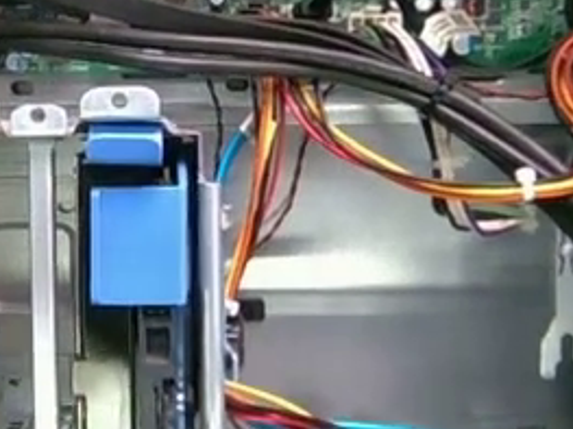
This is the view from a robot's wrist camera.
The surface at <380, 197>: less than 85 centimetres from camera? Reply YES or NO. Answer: YES
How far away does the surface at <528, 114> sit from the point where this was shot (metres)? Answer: approximately 0.338 metres
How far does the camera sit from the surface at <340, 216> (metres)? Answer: approximately 0.355 metres
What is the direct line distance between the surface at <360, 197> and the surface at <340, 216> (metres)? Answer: approximately 0.011 metres
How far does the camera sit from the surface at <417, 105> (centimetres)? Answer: approximately 27.6 centimetres
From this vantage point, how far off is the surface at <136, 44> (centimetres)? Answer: approximately 25.2 centimetres
